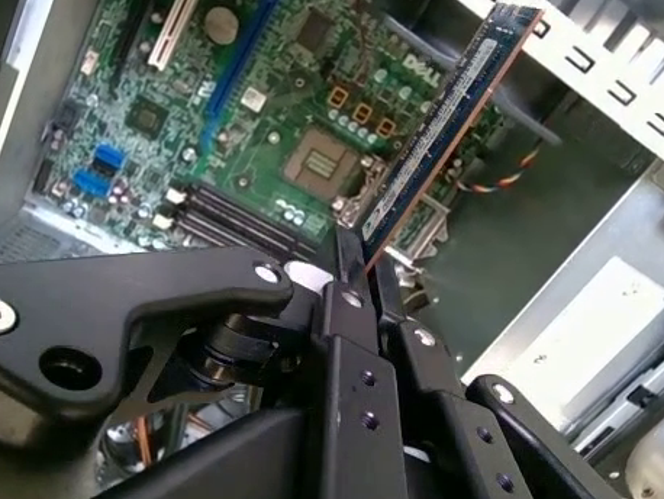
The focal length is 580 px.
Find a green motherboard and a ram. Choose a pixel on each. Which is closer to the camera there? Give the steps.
Green motherboard: at (300, 70), depth ~ 35.5 cm
Ram: at (451, 113), depth ~ 13.8 cm
Depths: 13.8 < 35.5
Answer: ram
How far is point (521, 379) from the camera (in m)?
0.30
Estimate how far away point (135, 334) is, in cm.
8.3
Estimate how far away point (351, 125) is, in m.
0.37
